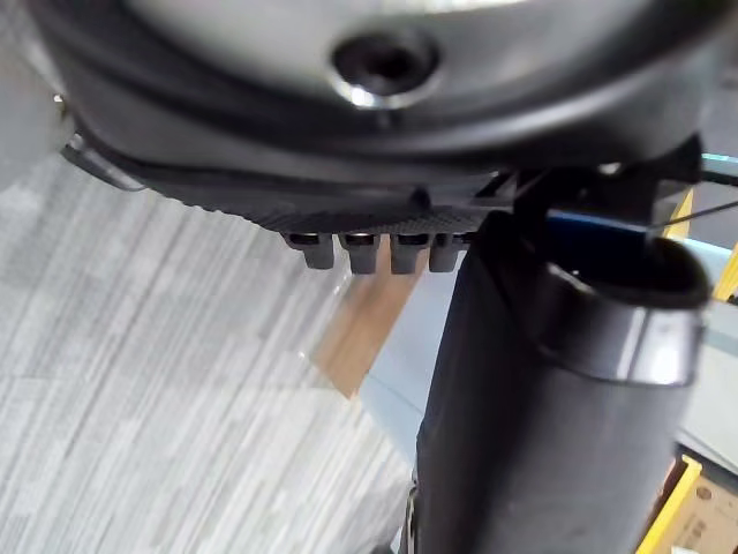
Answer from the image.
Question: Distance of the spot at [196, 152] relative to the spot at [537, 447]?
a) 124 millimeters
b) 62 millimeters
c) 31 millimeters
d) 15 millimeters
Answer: b

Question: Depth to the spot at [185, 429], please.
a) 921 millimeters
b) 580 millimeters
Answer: a

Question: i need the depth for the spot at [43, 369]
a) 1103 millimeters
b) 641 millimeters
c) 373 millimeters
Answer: b

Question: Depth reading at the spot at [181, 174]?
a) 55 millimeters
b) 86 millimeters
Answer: a

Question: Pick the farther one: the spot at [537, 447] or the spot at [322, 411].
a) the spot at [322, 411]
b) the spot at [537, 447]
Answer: a

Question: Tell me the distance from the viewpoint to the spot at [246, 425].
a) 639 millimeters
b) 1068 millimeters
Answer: b

